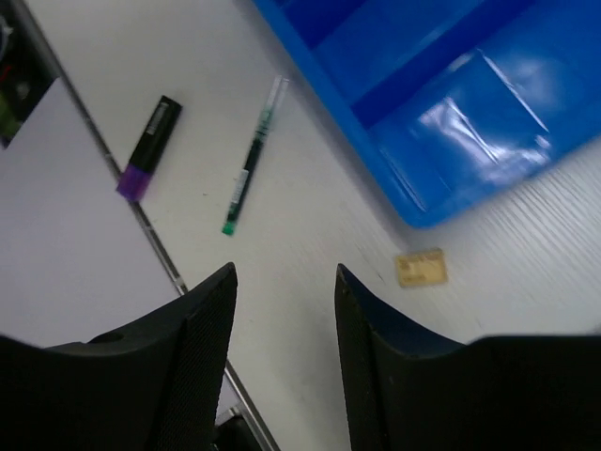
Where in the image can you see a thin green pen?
(251,157)

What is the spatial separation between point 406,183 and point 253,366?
199 mm

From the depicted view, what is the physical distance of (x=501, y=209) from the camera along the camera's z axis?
246 mm

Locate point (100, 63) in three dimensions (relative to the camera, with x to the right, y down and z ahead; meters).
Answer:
(-0.217, -0.182, 0.394)

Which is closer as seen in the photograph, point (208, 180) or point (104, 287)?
point (208, 180)

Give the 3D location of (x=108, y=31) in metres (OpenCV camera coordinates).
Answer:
(-0.207, -0.214, 0.390)

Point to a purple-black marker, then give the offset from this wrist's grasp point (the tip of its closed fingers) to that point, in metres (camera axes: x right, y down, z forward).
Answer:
[150,146], offset (-0.136, -0.097, 0.198)

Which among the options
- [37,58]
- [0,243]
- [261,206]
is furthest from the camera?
[0,243]

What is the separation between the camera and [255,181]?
31.9 centimetres

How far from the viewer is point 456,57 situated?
248mm

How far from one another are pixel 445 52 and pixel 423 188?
0.089 m

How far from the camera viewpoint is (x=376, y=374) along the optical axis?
0.066 m

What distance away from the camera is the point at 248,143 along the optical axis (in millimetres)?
322

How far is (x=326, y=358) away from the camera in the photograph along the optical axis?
0.293m

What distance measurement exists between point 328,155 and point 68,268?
1.048 feet

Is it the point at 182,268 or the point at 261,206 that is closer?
the point at 261,206

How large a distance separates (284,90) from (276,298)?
0.574 feet

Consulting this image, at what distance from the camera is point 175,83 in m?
0.354

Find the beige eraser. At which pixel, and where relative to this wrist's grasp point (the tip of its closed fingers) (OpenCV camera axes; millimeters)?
[420, 267], offset (89, 9, 105)

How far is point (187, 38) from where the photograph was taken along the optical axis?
349 millimetres
